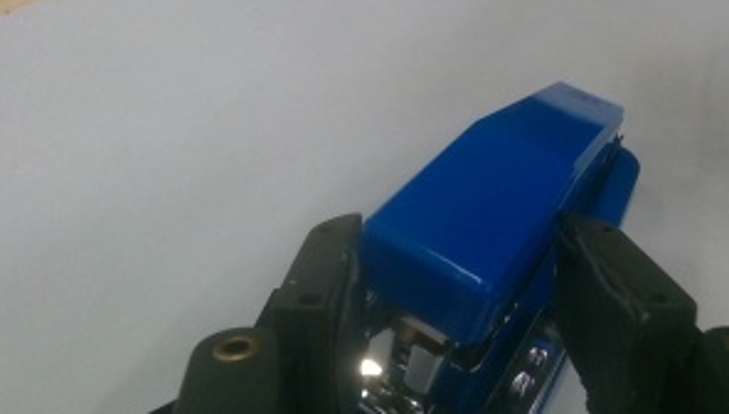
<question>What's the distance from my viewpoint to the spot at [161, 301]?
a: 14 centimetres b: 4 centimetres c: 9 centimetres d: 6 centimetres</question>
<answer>a</answer>
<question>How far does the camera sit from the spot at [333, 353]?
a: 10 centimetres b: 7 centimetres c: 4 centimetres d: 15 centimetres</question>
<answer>b</answer>
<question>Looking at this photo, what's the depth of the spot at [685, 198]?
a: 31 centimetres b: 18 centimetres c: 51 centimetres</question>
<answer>b</answer>
